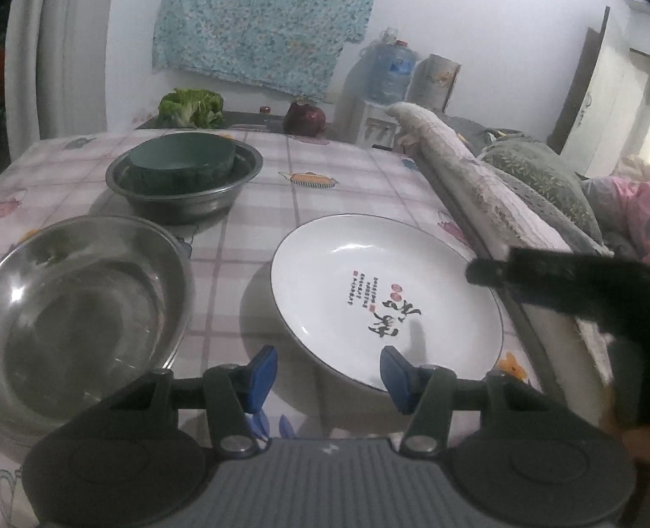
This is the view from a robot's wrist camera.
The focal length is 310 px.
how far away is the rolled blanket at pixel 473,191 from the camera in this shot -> Roughly 43.4 cm.
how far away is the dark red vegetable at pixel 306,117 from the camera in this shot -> Roughly 64.0 cm.
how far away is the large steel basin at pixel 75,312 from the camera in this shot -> Roughly 17.7 cm.
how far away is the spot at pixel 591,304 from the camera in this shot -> Roughly 10.6 cm.
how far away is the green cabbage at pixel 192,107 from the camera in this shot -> Roughly 60.4 cm.
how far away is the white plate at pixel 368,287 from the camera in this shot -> Roughly 25.4 cm.
